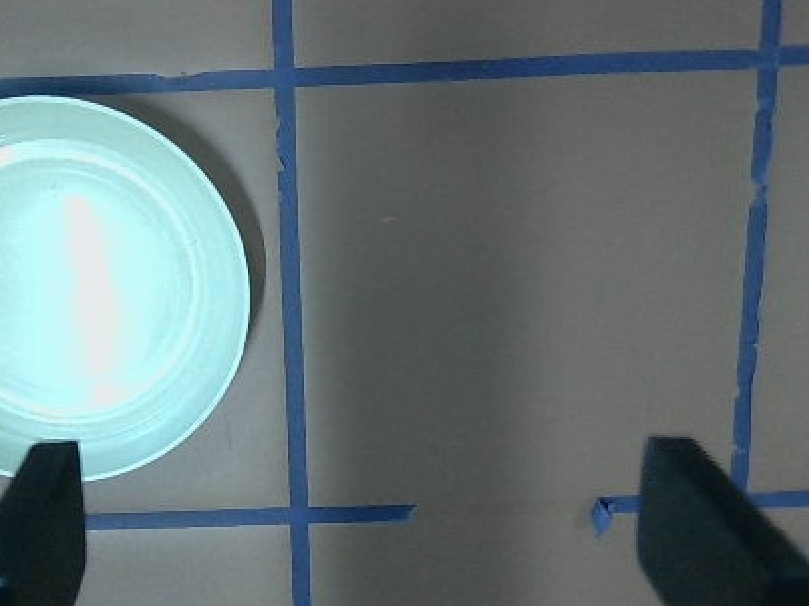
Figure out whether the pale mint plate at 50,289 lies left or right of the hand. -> left
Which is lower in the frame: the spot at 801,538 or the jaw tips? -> the spot at 801,538
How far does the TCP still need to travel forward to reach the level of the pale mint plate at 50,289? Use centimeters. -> 31.2
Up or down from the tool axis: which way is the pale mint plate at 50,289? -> down
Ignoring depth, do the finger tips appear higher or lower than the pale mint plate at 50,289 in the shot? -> lower
